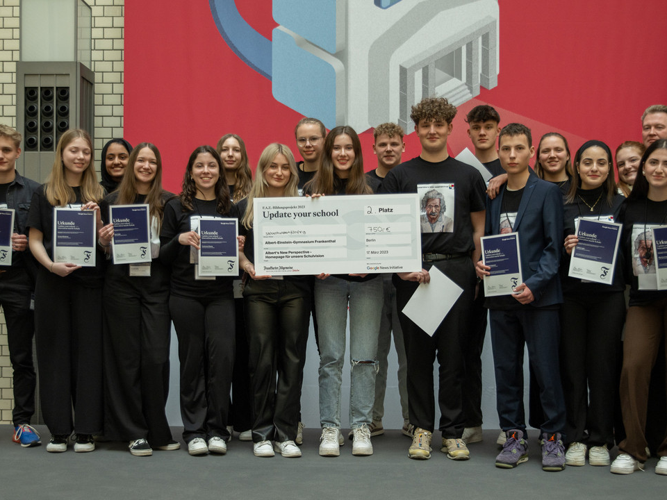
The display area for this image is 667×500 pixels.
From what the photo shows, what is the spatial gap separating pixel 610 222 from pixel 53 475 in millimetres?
3272

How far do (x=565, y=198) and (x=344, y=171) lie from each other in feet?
4.37

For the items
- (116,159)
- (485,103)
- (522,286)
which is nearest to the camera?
(522,286)

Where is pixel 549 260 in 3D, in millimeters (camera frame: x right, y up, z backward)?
(1190, -55, -3615)

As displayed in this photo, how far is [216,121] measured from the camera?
547 cm

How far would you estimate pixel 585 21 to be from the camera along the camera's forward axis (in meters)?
5.34

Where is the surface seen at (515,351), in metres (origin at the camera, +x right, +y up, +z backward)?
(1.06, -0.59, -3.81)

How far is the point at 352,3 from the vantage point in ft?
17.7

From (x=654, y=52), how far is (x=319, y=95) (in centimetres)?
272

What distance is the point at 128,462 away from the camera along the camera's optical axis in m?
3.77

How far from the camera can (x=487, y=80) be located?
5368 millimetres

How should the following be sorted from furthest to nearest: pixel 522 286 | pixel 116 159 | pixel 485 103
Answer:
pixel 485 103 → pixel 116 159 → pixel 522 286

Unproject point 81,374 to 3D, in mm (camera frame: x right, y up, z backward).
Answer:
(-1534, -760, -4074)

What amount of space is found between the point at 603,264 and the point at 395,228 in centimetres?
116

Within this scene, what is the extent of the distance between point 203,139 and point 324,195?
6.31 ft

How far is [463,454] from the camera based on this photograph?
12.4 feet

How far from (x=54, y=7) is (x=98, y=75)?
0.59m

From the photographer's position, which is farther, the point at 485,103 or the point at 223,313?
the point at 485,103

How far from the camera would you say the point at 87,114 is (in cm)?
545

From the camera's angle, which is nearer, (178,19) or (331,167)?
(331,167)

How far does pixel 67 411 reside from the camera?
162 inches

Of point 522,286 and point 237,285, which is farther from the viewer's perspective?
point 237,285

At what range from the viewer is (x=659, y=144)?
11.9 feet
